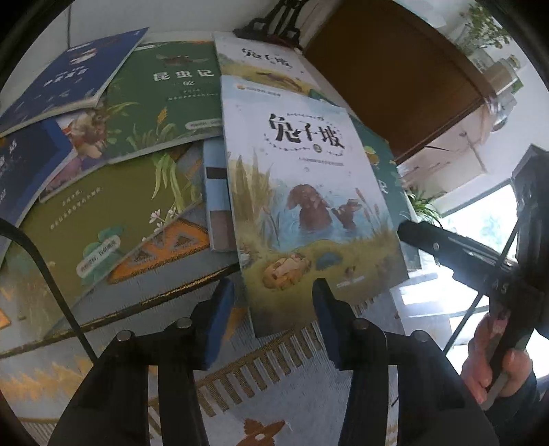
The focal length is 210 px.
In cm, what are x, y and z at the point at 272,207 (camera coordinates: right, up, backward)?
(0.0, 1.4, -14.3)

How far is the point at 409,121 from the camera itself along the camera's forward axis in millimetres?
263

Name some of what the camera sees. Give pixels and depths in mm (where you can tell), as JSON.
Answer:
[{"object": "green book", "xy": [164, 100], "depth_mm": 140}, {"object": "blue book", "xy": [69, 75]}, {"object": "patterned rug", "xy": [257, 377], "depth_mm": 116}, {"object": "brown cabinet", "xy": [394, 69], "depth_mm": 237}, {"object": "olive book", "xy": [102, 213], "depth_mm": 104}]

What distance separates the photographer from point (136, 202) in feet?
0.38

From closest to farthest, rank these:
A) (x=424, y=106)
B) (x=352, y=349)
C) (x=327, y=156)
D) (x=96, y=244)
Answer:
(x=352, y=349) < (x=96, y=244) < (x=327, y=156) < (x=424, y=106)

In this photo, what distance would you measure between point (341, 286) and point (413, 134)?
296 mm

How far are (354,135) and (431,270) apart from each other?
0.23 metres

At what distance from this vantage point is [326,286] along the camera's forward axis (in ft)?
0.34

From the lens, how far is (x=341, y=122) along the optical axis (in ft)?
0.72

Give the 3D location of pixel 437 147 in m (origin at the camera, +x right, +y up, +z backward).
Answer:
(0.346, 0.171, -0.317)

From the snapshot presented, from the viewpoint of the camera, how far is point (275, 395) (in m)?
0.11

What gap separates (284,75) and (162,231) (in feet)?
0.83

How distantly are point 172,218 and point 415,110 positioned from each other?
0.37 m

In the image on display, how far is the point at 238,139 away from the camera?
0.479ft

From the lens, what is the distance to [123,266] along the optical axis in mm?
105

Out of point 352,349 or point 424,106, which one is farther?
point 424,106

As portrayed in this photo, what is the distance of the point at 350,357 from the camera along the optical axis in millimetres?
61

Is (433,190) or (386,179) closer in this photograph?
(386,179)
